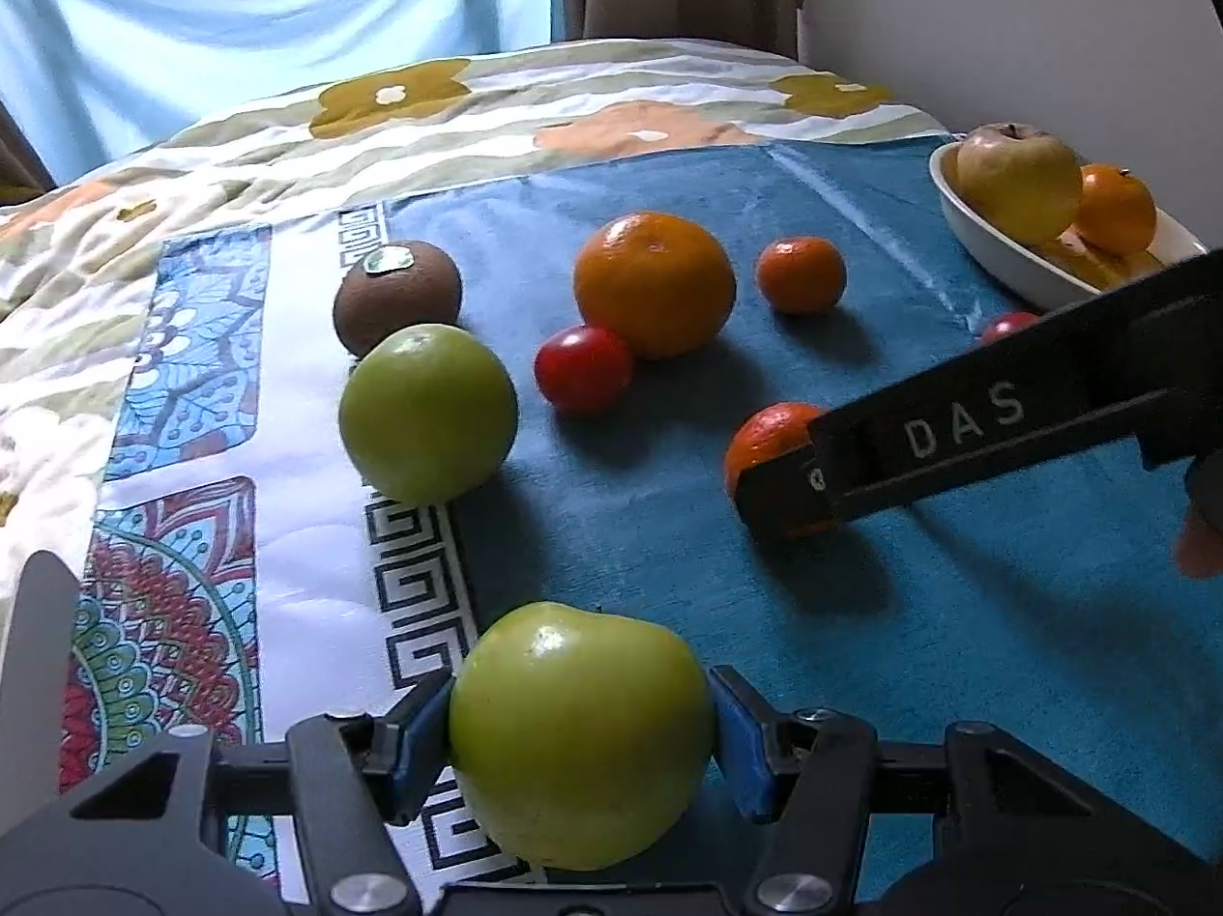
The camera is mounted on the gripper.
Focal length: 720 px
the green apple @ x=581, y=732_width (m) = 0.047
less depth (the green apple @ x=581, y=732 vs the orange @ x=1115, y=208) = green apple
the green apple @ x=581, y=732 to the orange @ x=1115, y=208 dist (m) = 0.413
